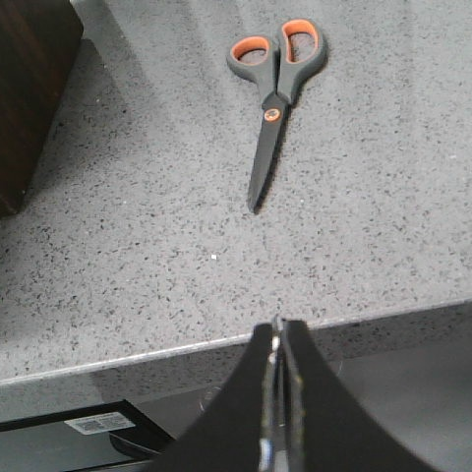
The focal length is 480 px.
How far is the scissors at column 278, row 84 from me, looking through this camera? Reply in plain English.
From the viewpoint of this photo, the scissors at column 278, row 84 is 0.342 metres away.
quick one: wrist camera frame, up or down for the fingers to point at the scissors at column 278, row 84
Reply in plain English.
The gripper, to aim squarely at the scissors at column 278, row 84, must move in the image up.
